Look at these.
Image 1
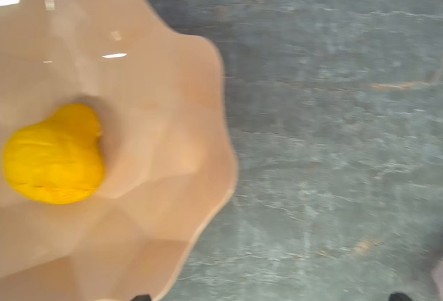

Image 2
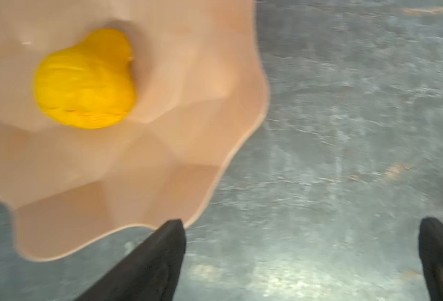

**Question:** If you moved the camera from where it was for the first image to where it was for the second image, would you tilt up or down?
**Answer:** down

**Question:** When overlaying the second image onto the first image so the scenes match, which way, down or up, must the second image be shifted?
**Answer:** down

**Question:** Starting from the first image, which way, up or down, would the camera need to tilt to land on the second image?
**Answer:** down

